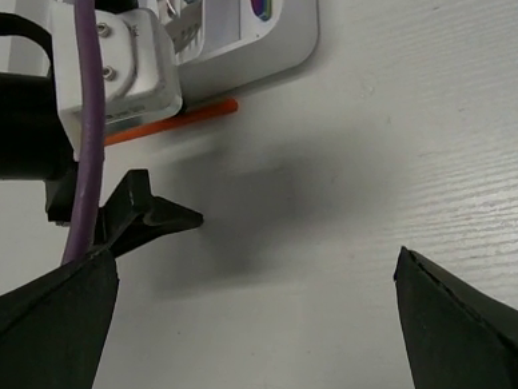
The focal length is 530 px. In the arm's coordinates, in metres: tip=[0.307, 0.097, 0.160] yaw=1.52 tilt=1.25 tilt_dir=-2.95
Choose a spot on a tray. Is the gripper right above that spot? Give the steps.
Tray: at (291, 28)
Where the gripper would land: (433, 303)
Offset right in the picture ≈ -0.059 m
Offset up in the picture ≈ 0.160 m
Picture right, in the arm's axes = (cos(yaw), sin(yaw)) = (cos(1.52), sin(1.52)) = (0.051, 0.999)
Picture up, in the arm's axes = (-sin(yaw), cos(yaw)) = (-0.999, 0.051)
Move = offset right × picture right + offset up × picture up = -0.059 × (0.051, 0.999) + 0.160 × (-0.999, 0.051) = (-0.163, -0.051) m
New position = tip + move = (0.307, 0.097) + (-0.163, -0.051) = (0.144, 0.046) m
Distance to move = √((-0.163)² + (-0.051)²) = 0.171 m
Lined up (within 0.02 m)? 0.171 ≥ 0.02, so no
